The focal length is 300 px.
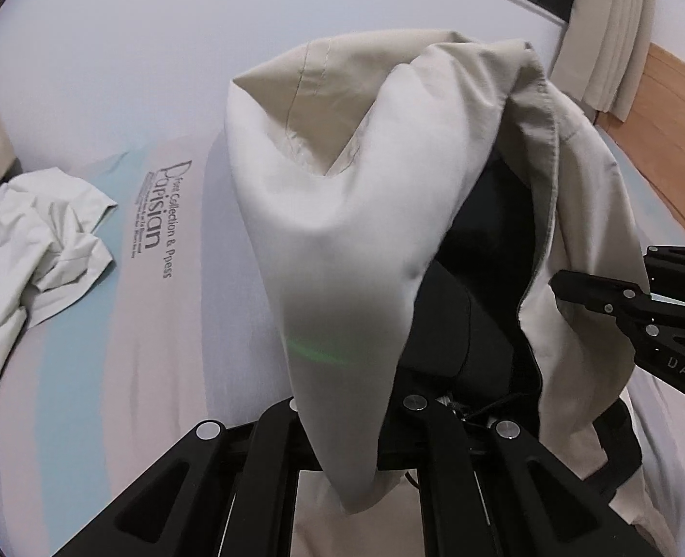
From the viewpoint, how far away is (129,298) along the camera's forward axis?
0.33 metres

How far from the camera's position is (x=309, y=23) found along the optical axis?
0.45m

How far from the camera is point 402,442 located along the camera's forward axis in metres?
0.07

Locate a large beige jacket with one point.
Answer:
(349, 230)

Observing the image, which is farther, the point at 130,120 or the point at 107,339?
the point at 130,120

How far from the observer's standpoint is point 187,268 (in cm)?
36.5

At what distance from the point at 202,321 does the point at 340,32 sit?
616 mm

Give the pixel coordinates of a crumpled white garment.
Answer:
(39,249)

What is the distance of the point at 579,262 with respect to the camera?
0.12 metres

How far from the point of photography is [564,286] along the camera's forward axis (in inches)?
4.90

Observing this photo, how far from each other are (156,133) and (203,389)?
58.3cm

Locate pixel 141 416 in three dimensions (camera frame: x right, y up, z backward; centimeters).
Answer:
(-21.9, -14.8, -24.3)

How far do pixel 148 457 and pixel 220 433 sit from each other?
0.26 m

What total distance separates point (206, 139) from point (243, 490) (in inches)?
25.18

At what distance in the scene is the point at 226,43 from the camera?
17.04 inches

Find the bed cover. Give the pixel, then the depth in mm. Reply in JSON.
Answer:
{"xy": [117, 375], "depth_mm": 267}

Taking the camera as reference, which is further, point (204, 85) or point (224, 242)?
point (204, 85)

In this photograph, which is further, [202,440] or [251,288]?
[251,288]

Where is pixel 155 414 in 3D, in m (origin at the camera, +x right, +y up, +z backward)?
(-0.201, -0.144, -0.248)

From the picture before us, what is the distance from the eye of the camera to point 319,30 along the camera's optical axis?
1.528 ft
